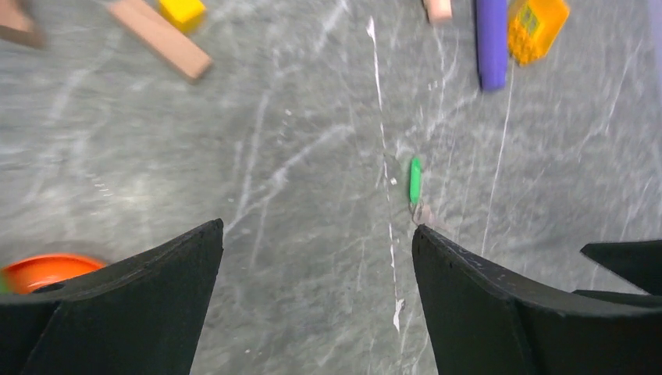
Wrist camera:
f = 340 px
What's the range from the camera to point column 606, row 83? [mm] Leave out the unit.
534
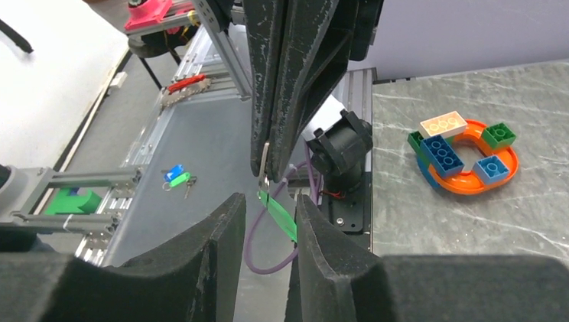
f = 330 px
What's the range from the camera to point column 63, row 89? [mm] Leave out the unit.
2373
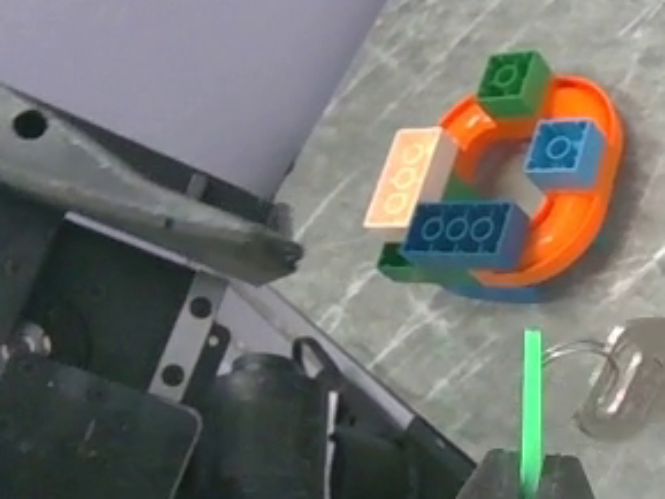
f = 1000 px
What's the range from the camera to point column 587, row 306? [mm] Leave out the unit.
525
